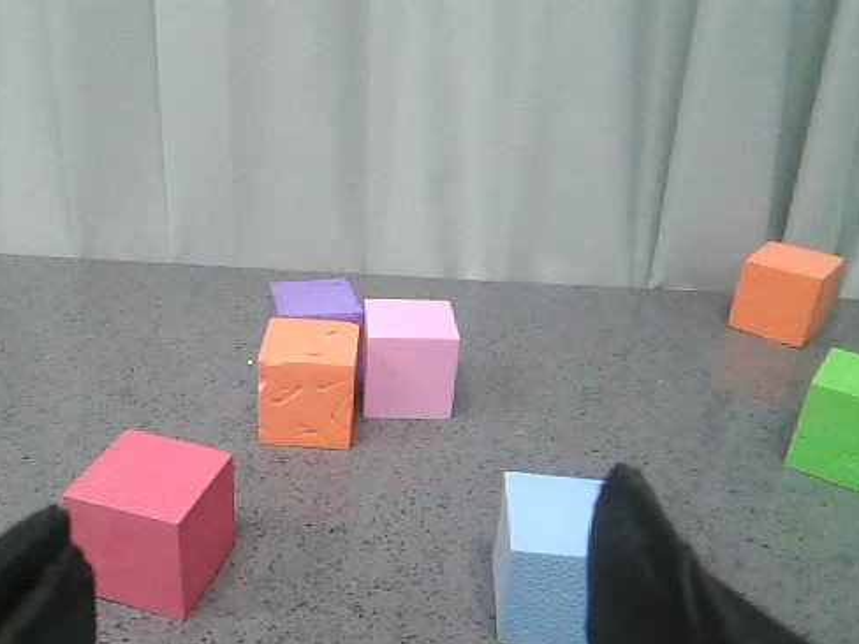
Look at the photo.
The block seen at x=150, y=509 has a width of 92 millimeters.
